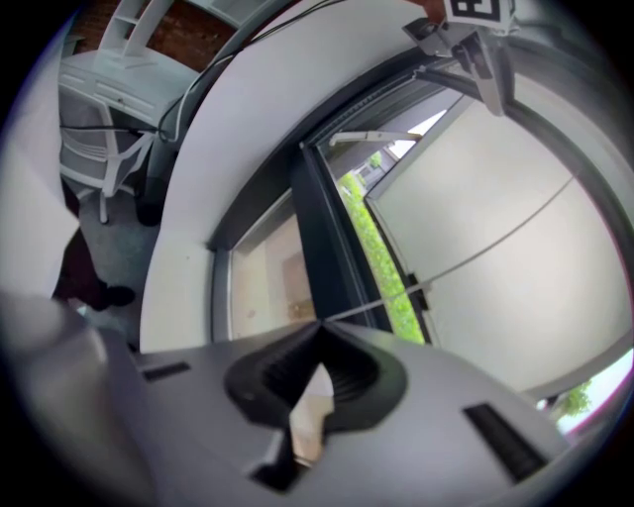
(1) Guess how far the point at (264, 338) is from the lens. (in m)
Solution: Roughly 0.071 m.
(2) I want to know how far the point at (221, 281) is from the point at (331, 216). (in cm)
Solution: approx 67.8 cm
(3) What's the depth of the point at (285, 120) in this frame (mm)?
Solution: Close to 332 mm.
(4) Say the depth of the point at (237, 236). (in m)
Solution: 0.654 m, roughly.
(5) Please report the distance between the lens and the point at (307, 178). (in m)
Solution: Looks like 0.300 m.
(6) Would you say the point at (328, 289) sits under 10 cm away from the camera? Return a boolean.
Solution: false
